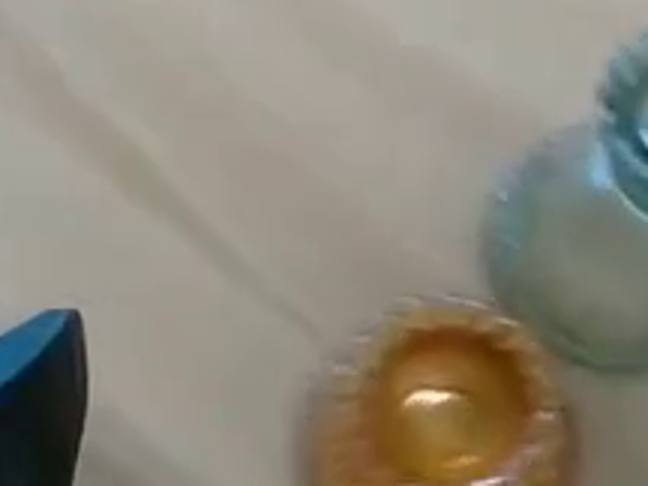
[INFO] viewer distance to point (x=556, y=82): 26.4 centimeters
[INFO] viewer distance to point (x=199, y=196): 26.4 centimeters
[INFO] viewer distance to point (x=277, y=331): 25.3 centimeters
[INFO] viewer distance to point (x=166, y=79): 27.4 centimeters
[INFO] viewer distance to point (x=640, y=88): 18.0 centimeters
